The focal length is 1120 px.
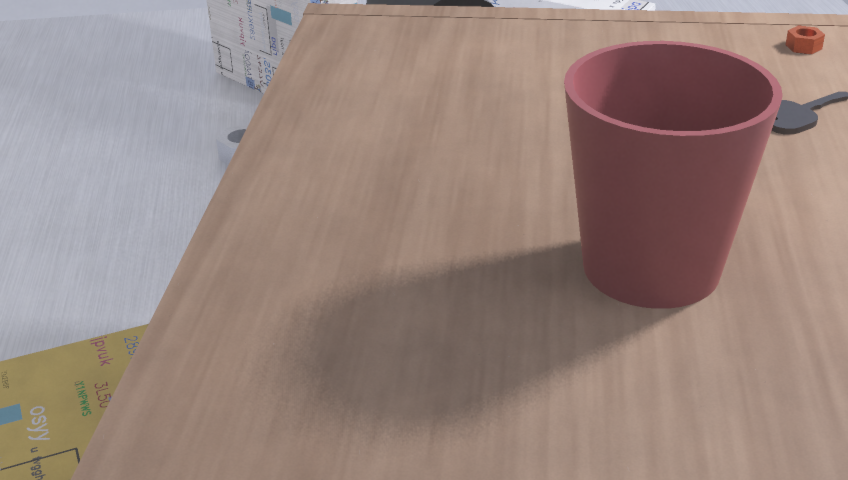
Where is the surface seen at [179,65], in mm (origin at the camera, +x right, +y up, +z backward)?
(-250, 179, -1149)

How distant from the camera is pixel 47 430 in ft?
2.20

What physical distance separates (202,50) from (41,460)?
62.1 centimetres

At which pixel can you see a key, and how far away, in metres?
(802, 114), 0.516 metres

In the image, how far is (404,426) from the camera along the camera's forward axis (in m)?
0.35

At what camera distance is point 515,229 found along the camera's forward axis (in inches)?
17.60

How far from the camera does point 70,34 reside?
4.006 feet

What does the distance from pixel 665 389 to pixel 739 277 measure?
7.2 centimetres

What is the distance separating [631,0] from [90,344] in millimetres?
682

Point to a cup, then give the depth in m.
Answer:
(664, 179), 0.363 m

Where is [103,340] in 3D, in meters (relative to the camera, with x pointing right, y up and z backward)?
(-0.212, -0.066, -0.742)

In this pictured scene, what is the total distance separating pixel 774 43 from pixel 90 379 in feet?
1.49

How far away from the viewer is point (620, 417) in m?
0.36

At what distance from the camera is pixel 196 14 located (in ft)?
4.13

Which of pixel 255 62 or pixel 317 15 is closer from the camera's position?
pixel 317 15

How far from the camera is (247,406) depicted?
1.194 ft

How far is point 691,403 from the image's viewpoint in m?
0.36

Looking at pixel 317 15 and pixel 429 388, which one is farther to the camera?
pixel 317 15

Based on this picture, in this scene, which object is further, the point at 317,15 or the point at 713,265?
the point at 317,15
